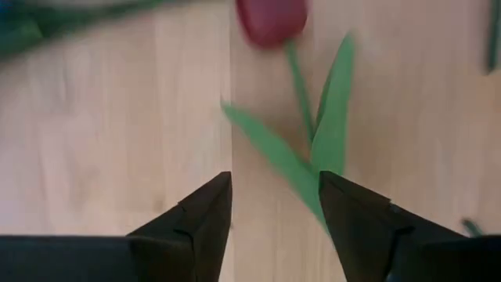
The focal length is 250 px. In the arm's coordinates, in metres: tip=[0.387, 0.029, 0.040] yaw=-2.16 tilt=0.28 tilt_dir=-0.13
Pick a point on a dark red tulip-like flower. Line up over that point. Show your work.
Dark red tulip-like flower: at (273, 19)
Going straight down, the gripper lands at: (279, 168)
Gap right in the image ≈ -0.003 m
Gap up in the image ≈ 0.080 m
Image right, in the arm's axes = (cos(yaw), sin(yaw)) = (cos(-2.16), sin(-2.16)) = (-0.556, -0.831)
Image up, in the arm's axes = (-sin(yaw), cos(yaw)) = (0.831, -0.556)
Move = gap right × image right + gap up × image up = -0.003 × (-0.556, -0.831) + 0.080 × (0.831, -0.556) = (0.068, -0.042) m
Target = tip + move = (0.387, 0.029) + (0.068, -0.042) = (0.455, -0.013) m
Length of the move = √(0.068² + (-0.042)²) = 0.080 m
Lined up before moving (within 0.02 m)? 0.080 ≥ 0.02, so no
